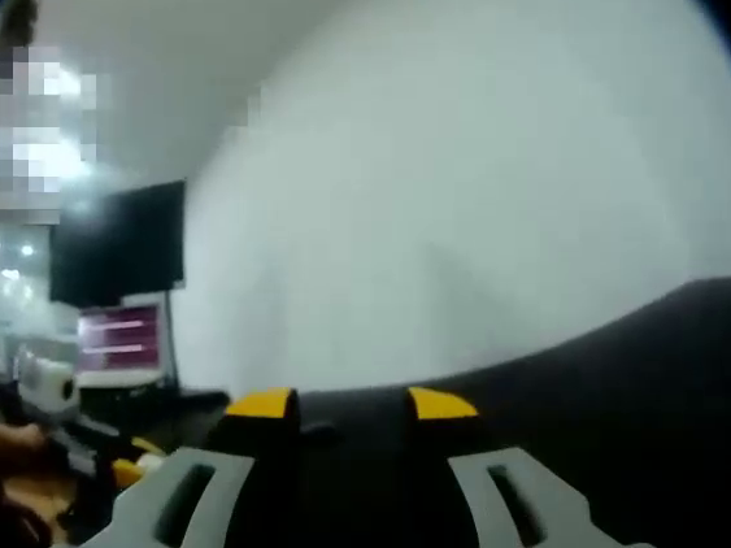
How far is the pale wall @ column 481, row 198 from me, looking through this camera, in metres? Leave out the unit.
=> 0.554
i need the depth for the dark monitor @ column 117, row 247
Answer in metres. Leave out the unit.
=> 0.608
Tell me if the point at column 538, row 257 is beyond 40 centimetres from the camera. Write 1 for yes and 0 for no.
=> 1
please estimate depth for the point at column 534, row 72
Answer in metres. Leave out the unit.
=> 0.427
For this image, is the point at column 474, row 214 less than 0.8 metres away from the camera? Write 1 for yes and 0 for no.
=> 1
